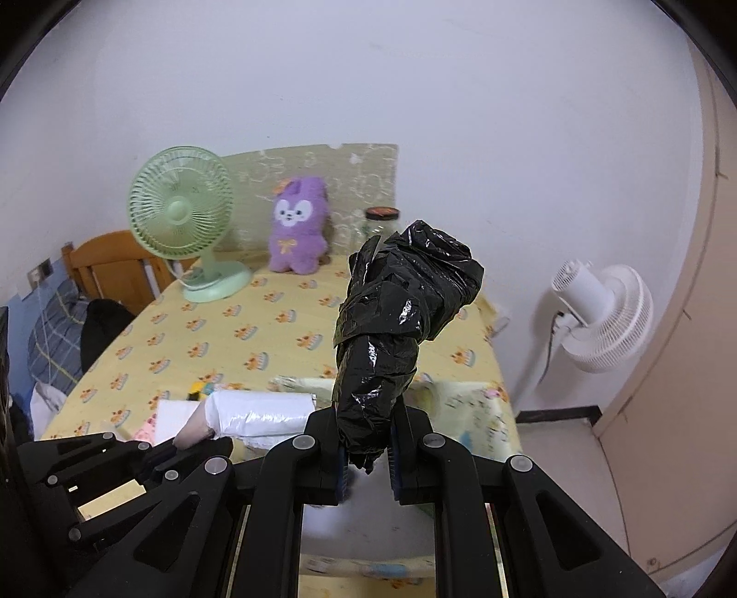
Between point <439, 118> and point <503, 318>, which is further from where the shot was taken? Answer: point <503, 318>
Between the crumpled black plastic bag roll at <396, 318> and the white floor fan at <599, 318>, which is further from where the shot was taken? Answer: the white floor fan
Between point <457, 194> and point <453, 129>, which is further from where the shot was taken? Answer: point <457, 194>
Between point <196, 195> and point <395, 356>, which is further from where the shot was taken? Answer: point <196, 195>
What distance is point <472, 327> from the camera at? Answer: 458 mm
Based on this photo, what's the distance between the crumpled black plastic bag roll at <396, 318> and the white floor fan at <599, 318>? Answer: 662 mm
Next, the distance between point <196, 195> and point <395, 356>. Answer: 475 mm
